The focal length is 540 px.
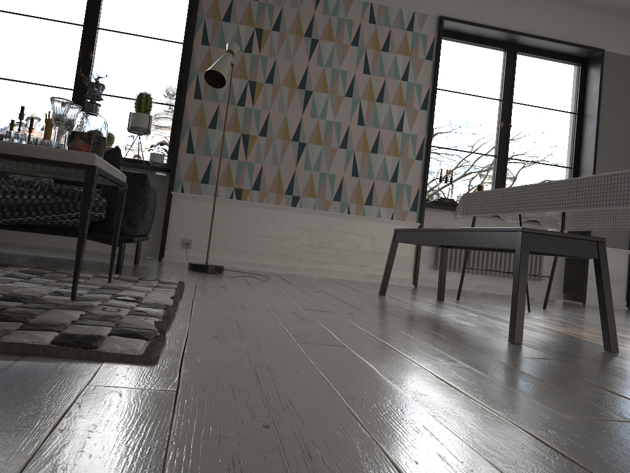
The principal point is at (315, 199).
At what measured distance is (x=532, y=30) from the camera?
5.50 meters

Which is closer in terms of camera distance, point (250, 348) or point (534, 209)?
point (250, 348)

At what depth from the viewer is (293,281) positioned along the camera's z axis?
12.9ft

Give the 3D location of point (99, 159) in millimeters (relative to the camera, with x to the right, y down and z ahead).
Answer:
(-742, -138, 1877)

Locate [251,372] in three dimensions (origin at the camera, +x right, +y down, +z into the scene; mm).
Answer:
(-138, 375, 1181)

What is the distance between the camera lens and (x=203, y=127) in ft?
15.8

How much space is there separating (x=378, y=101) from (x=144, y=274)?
113 inches

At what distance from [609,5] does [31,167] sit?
5571 millimetres

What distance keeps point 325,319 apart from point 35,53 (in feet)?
122

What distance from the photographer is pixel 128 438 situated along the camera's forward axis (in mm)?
750

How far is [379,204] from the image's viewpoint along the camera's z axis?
5085 millimetres

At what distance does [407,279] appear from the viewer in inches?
200

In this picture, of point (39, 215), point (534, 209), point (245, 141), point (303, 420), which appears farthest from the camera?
point (245, 141)

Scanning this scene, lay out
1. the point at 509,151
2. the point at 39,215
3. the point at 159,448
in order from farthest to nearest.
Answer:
1. the point at 509,151
2. the point at 39,215
3. the point at 159,448

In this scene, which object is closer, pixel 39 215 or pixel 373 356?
pixel 373 356

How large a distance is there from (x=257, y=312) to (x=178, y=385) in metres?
1.06

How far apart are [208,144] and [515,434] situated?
13.6 ft

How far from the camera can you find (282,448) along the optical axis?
0.78 m

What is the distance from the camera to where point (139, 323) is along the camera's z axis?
148 centimetres

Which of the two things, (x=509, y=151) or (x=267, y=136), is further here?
(x=509, y=151)

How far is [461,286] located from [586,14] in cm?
351

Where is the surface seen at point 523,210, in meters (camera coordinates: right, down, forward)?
(1.23, 0.07, 3.22)

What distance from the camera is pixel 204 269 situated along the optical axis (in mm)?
3836
